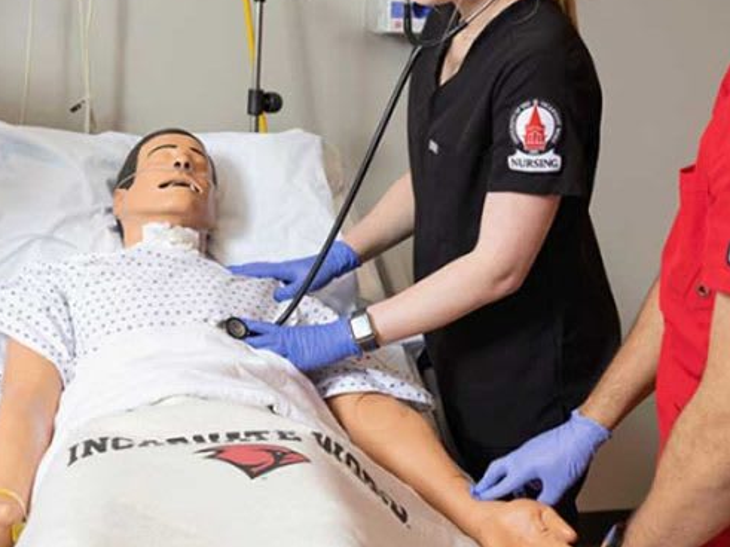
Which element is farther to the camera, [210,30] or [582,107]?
[210,30]

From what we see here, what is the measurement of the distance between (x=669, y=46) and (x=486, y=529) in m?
1.65

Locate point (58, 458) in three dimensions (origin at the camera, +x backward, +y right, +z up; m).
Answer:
(-1.52, -0.37, -0.23)

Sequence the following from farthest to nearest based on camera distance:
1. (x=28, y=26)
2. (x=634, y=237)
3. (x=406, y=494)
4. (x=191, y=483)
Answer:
(x=634, y=237) → (x=28, y=26) → (x=406, y=494) → (x=191, y=483)

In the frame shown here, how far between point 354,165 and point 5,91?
2.48ft

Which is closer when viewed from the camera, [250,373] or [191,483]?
[191,483]

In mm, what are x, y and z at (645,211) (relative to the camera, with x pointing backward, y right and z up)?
(-2993, 634, 142)

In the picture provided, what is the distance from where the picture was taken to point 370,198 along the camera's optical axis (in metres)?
2.78

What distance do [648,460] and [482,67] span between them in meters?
1.60

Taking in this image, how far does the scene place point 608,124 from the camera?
9.60ft

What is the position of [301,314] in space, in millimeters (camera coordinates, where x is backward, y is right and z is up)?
(-2075, -105, -67)

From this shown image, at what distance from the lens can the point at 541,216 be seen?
169 centimetres

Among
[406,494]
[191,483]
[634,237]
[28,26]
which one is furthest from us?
[634,237]

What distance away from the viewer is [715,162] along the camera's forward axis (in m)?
1.16

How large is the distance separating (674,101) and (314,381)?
140cm

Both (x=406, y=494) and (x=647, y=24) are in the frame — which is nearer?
(x=406, y=494)

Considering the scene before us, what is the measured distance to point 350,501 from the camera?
1372 mm

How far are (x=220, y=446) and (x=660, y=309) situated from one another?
515 millimetres

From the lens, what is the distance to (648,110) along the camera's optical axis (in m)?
2.93

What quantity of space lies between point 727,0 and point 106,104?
1.40 m

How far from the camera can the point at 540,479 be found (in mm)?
1641

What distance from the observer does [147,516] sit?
4.26 ft

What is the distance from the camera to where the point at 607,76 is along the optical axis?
114 inches
